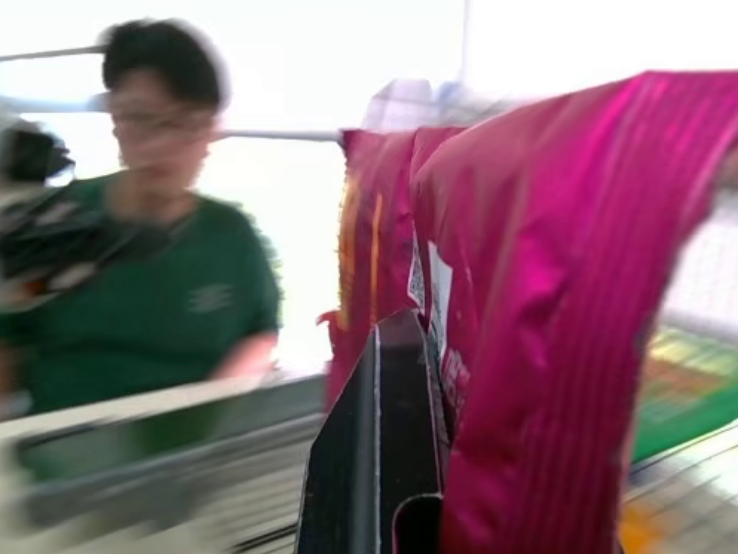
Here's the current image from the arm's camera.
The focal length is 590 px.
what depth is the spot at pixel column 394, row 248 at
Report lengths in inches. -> 4.8in
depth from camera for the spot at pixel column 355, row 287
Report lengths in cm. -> 14.3cm
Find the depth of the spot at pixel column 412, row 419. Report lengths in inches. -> 2.6in
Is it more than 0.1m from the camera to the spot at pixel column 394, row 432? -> nope
